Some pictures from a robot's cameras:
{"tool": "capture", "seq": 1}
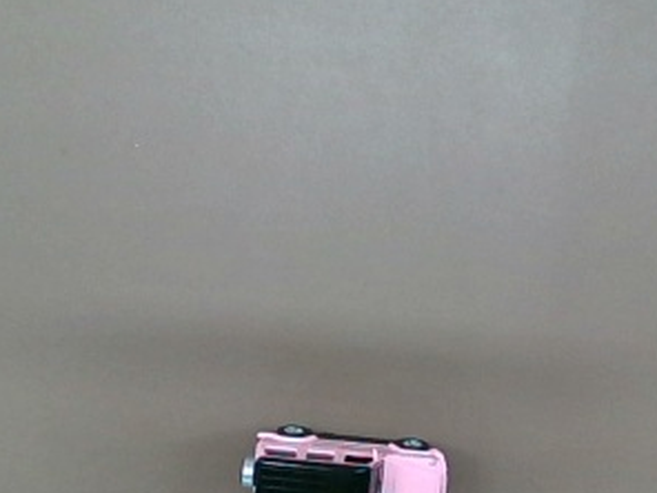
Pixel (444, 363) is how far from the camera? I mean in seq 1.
~568 millimetres.
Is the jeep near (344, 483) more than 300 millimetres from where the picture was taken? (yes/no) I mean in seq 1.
Yes.
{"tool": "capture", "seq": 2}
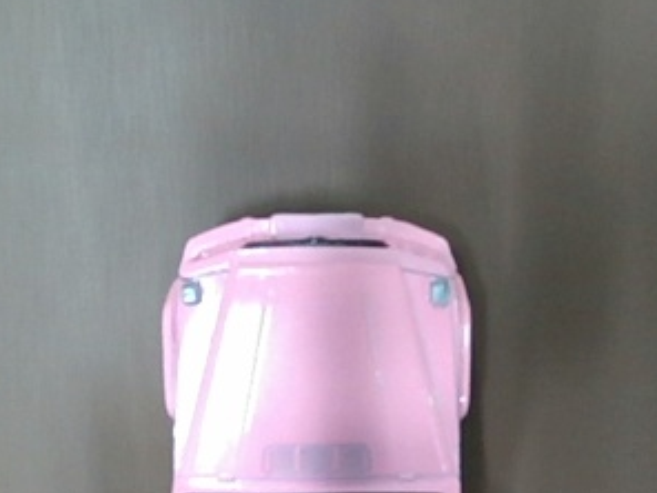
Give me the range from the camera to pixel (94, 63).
~161 millimetres.
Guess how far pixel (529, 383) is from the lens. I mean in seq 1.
~565 millimetres.
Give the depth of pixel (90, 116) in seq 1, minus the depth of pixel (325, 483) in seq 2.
433 millimetres.
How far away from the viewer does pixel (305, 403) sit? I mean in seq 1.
~577 millimetres.
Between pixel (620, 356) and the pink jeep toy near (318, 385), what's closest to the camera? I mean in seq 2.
The pink jeep toy near (318, 385).
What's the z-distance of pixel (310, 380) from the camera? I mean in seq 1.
~575 millimetres.
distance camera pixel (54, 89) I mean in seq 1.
~569 millimetres.
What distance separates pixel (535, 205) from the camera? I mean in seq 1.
~555 millimetres.
